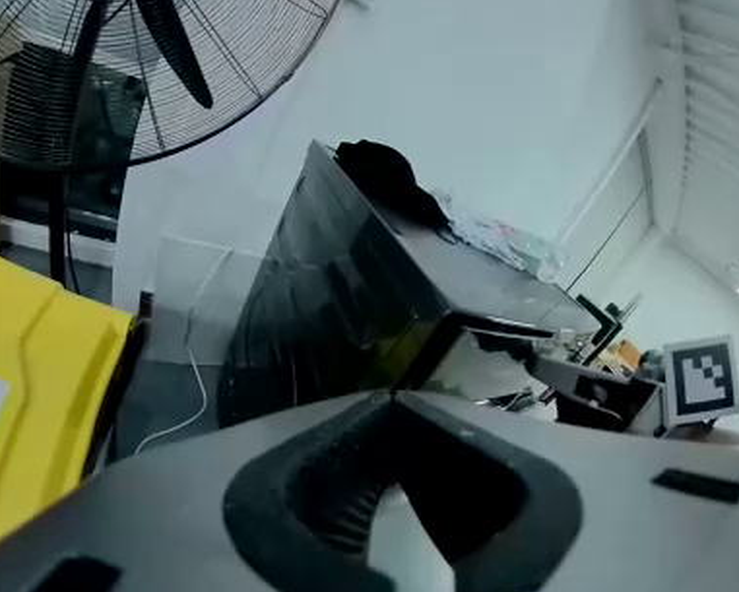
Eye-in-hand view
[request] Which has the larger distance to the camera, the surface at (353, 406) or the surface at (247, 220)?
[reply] the surface at (247, 220)
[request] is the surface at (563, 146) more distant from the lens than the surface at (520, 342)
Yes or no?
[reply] yes
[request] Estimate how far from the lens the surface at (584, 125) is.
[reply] approximately 1191 millimeters
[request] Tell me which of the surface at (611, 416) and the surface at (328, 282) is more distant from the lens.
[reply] the surface at (328, 282)
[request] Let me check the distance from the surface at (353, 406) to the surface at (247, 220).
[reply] approximately 891 millimeters
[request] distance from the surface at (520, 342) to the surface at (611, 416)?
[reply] approximately 119 millimeters
